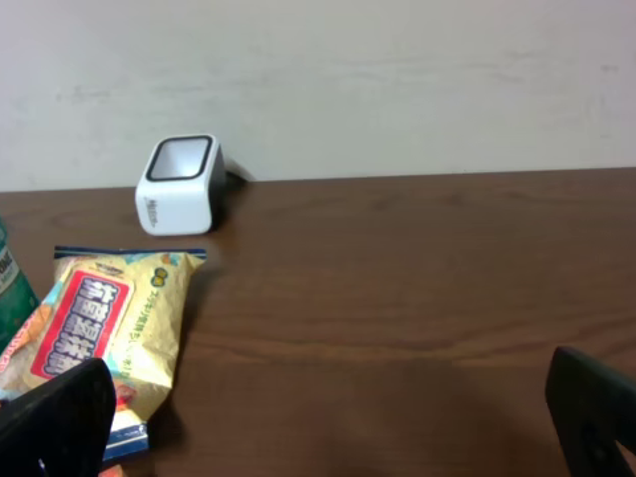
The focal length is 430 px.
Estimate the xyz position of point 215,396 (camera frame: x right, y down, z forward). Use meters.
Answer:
(-0.073, 0.113, 0.307)

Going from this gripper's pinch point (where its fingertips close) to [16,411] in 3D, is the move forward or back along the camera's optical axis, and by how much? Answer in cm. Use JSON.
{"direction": "back", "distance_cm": 2.5}

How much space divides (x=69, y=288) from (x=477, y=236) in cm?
38.1

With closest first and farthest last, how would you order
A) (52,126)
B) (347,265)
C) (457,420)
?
(457,420), (347,265), (52,126)

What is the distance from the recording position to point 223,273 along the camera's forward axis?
43.8 cm

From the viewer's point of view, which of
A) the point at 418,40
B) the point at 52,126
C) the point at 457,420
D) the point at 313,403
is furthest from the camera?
the point at 52,126

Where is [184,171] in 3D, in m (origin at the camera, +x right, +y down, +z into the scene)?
(-0.155, -0.078, 0.503)

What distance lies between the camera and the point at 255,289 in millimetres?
411

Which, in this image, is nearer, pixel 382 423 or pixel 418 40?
pixel 382 423

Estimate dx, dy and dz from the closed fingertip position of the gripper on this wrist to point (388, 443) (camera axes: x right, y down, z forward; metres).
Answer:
(0.043, 0.092, 0.169)

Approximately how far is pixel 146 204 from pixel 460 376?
37.6 centimetres

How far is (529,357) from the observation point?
12.21 inches

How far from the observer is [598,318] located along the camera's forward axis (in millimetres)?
336

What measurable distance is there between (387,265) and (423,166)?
21.9 cm

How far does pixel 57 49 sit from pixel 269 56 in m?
0.285

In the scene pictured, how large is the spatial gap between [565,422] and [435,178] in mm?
523

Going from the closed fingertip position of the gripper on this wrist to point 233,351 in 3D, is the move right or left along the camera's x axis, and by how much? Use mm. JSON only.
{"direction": "left", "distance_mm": 67}

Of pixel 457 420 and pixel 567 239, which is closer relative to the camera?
pixel 457 420

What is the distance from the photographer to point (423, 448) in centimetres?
25.9

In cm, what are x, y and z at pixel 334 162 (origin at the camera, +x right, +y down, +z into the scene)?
(2.3, -10.6, 60.0)

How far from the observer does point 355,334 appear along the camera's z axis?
1.140 ft

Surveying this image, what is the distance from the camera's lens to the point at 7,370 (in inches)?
10.76

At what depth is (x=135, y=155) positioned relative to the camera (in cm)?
62.9

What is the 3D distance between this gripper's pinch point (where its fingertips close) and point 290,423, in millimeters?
208

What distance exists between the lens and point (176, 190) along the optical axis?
1.580ft

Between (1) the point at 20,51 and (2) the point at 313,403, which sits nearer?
(2) the point at 313,403

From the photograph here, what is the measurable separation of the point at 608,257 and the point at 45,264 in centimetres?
58.9
